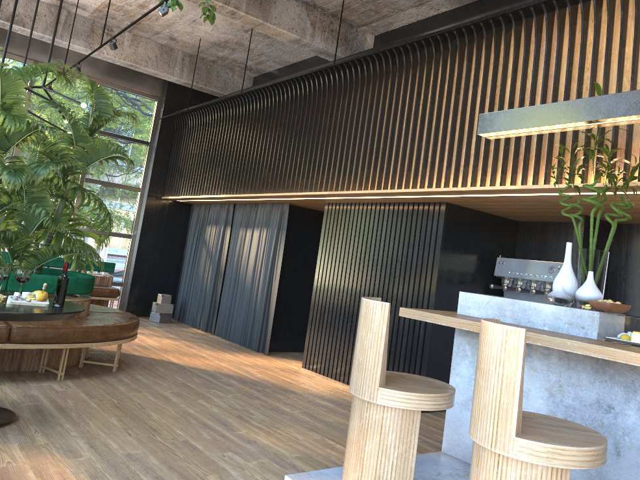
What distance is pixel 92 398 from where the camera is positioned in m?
4.80

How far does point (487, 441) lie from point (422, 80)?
394cm

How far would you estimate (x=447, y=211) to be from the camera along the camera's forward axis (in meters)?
5.61

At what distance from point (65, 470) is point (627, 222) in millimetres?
4823

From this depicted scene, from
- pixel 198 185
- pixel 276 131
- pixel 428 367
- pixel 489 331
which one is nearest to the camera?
pixel 489 331

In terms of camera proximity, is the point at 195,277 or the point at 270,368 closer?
the point at 270,368

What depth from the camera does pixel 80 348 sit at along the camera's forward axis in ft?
19.8

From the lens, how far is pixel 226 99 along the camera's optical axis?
8558 mm

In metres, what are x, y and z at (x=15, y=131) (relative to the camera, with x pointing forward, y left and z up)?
(5.38, 2.70, 0.98)

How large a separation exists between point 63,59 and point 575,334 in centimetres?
896

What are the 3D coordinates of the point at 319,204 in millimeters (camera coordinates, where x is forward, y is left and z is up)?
(7560, 1, 465)

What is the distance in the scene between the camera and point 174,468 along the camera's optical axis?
11.5 feet

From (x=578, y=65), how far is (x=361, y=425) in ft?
9.98

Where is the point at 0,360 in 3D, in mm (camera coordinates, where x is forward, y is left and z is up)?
(5327, 2707, -1020)

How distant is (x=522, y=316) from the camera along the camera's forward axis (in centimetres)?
348

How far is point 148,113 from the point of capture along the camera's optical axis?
10286 millimetres

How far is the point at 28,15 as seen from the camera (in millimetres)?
8371

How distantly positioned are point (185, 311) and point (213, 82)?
12.8 ft

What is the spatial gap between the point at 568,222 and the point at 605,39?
7.62ft

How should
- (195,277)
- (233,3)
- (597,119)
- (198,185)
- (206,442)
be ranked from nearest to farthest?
(597,119), (206,442), (233,3), (198,185), (195,277)

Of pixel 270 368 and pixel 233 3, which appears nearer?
pixel 233 3

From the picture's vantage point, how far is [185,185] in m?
9.64

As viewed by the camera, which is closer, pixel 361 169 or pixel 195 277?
pixel 361 169
